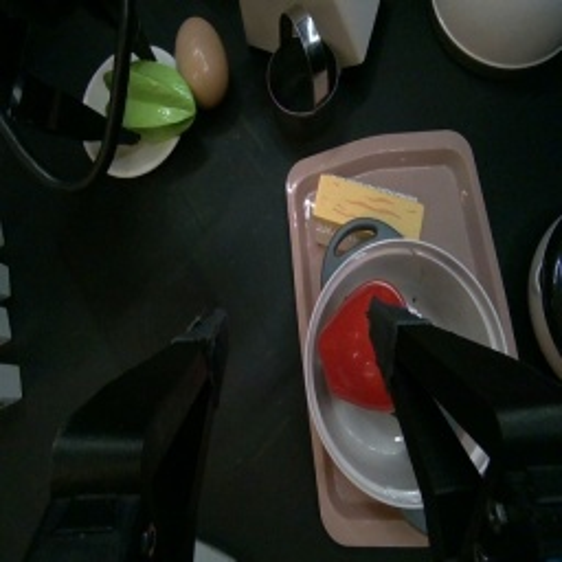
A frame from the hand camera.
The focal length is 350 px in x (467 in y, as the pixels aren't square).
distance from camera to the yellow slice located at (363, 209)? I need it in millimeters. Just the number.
242
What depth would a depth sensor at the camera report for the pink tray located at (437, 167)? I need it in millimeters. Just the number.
271
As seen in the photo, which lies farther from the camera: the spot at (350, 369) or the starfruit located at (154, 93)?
starfruit located at (154, 93)
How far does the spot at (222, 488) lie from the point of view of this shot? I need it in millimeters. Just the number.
248
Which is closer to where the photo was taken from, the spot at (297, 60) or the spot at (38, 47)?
spot at (297, 60)
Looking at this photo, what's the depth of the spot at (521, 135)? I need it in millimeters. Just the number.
275
